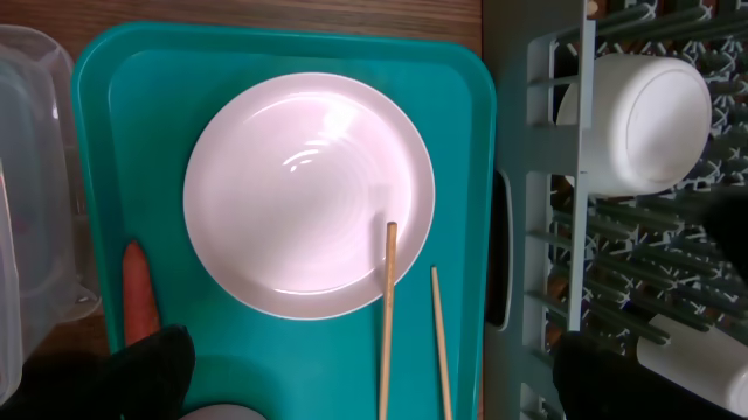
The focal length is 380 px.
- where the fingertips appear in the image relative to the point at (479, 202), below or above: below
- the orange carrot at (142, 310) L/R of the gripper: left
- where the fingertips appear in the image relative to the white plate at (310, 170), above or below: below
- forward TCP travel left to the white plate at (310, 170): 0.208 m
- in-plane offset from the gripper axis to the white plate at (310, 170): left by 0.050 m, down by 0.030 m
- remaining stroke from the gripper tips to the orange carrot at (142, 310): 0.136 m
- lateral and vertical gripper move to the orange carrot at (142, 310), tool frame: left by 0.163 m, down by 0.107 m
